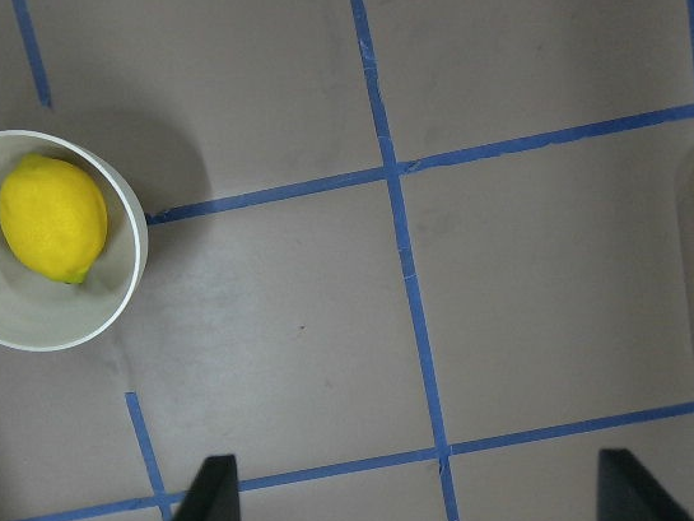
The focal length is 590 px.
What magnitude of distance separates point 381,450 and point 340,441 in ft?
0.12

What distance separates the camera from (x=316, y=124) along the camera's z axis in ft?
1.47

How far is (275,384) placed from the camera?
497 millimetres

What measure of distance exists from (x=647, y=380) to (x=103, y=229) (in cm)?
44.6

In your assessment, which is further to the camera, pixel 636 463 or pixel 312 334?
pixel 312 334

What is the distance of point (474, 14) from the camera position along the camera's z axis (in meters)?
0.42

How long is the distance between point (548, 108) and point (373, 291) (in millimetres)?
193

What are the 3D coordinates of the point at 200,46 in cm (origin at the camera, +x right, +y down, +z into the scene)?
(-10.8, -15.8, 43.8)

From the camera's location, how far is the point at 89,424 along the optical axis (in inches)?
20.25

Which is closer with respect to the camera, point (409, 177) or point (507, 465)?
point (409, 177)

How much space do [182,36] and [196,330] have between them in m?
0.23

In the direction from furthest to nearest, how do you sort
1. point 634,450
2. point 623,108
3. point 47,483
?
1. point 47,483
2. point 634,450
3. point 623,108

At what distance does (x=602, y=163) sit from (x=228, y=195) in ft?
0.95

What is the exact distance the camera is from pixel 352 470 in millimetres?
512

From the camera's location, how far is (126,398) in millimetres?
508

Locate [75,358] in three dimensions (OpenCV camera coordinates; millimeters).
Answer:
(-226, 82, 503)

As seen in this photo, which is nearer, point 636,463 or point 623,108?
point 636,463

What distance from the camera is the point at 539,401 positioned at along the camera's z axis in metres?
0.49

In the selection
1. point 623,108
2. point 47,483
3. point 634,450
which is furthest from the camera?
point 47,483

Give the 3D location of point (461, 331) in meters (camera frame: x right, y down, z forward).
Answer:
(0.093, 0.058, 0.479)

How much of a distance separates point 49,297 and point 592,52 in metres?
0.46

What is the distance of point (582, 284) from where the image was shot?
46.5cm

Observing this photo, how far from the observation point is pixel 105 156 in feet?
1.52
